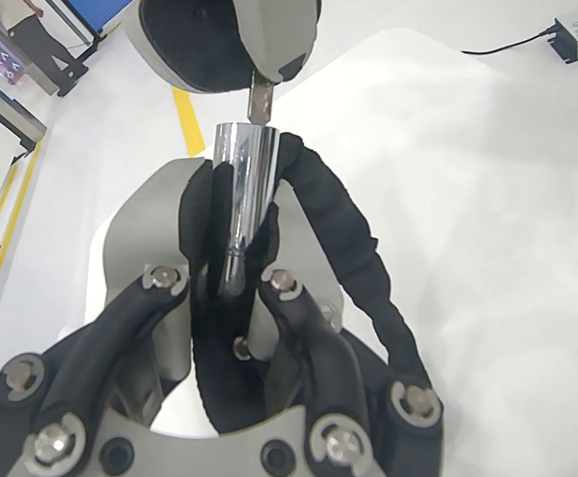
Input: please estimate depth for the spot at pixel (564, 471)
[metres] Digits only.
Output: 0.26
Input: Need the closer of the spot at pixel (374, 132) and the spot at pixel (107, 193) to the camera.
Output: spot at pixel (374, 132)
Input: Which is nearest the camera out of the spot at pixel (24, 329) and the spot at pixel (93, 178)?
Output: spot at pixel (24, 329)
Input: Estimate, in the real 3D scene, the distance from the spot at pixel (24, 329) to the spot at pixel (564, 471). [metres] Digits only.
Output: 2.03
